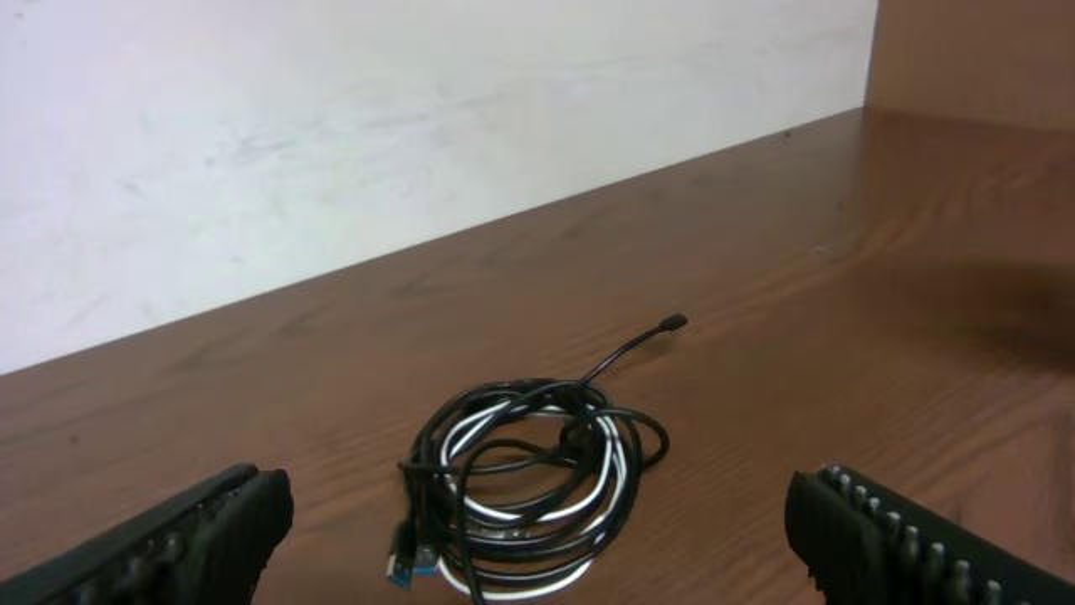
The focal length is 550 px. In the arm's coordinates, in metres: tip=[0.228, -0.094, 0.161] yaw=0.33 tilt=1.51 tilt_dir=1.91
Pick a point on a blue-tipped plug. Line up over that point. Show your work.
Blue-tipped plug: at (405, 567)
Going straight down, the gripper lands: below the picture
Gap right in the picture: about -0.087 m
Gap up in the picture: about 0.107 m
Picture right, in the arm's axes = (cos(yaw), sin(yaw)) = (cos(0.33), sin(0.33)) = (0.946, 0.324)
Picture up, in the arm's axes = (-sin(yaw), cos(yaw)) = (-0.324, 0.946)
Move = gap right * picture right + gap up * picture up = -0.087 * (0.946, 0.324) + 0.107 * (-0.324, 0.946) = (-0.117, 0.073) m
Goal = tip + move = (0.228, -0.094) + (-0.117, 0.073) = (0.111, -0.021) m
Length of the move = sqrt((-0.117)^2 + 0.073^2) = 0.138 m
Already lined up (within 0.02 m)? 0.138 >= 0.02, so no
